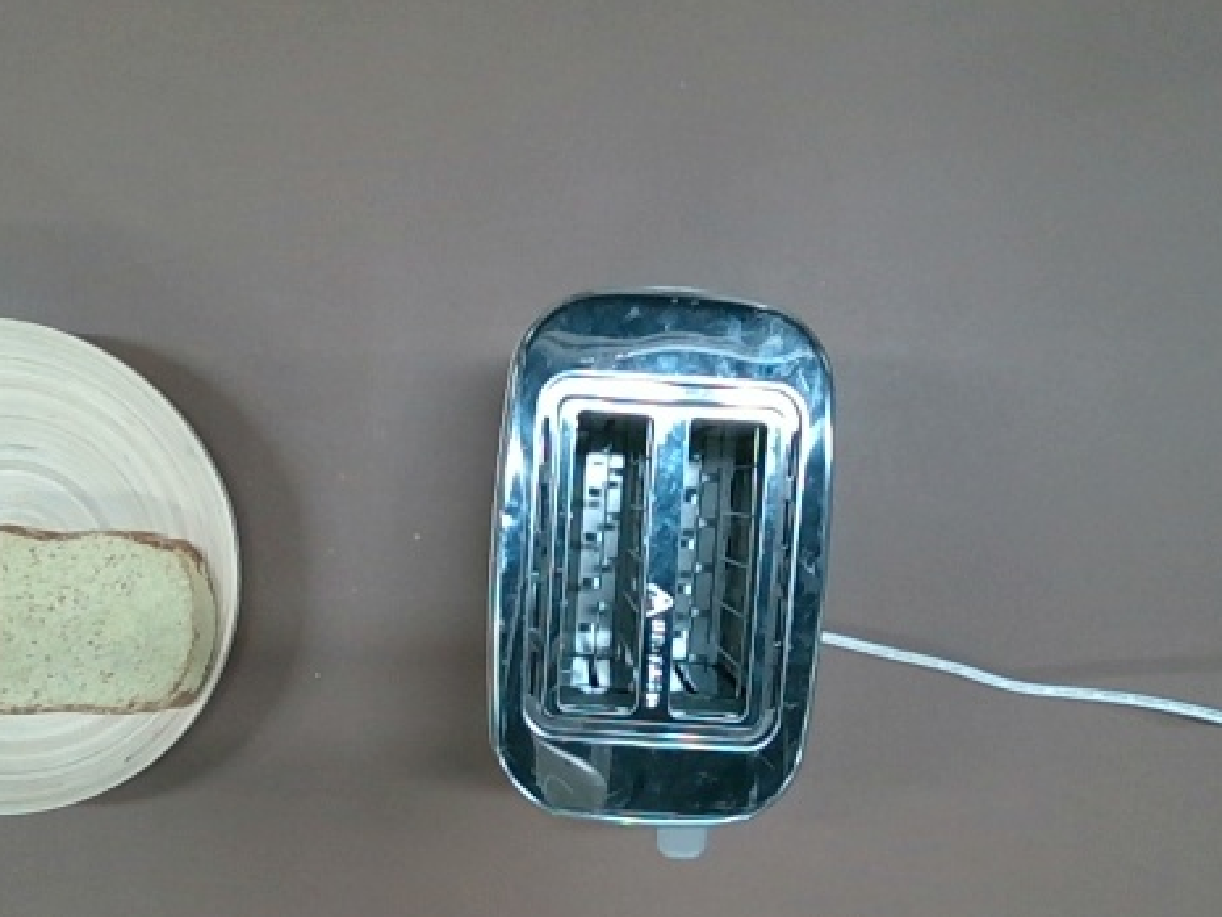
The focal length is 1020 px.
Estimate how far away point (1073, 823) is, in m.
0.663
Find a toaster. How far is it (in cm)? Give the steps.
Pixel: (663, 458)
Edge pixels: (639, 823), (678, 294)
Span in pixels = √((678 − 639)² + (823 − 294)²) = 530 px
Actual span ≈ 24.5 cm
Distance = focal length × actual span ÷ span in pixels = 1020 × 24.5 ÷ 530 = 47.2 cm
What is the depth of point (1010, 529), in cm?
64.7
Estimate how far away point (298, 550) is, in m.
0.650
